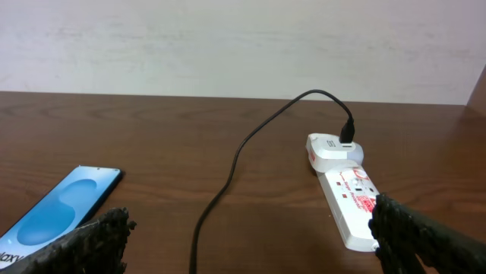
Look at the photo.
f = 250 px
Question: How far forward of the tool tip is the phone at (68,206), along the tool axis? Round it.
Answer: 16 cm

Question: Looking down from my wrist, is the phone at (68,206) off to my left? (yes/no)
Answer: yes

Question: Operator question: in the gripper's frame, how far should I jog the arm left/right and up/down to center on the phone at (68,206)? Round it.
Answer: left by 21 cm; down by 13 cm

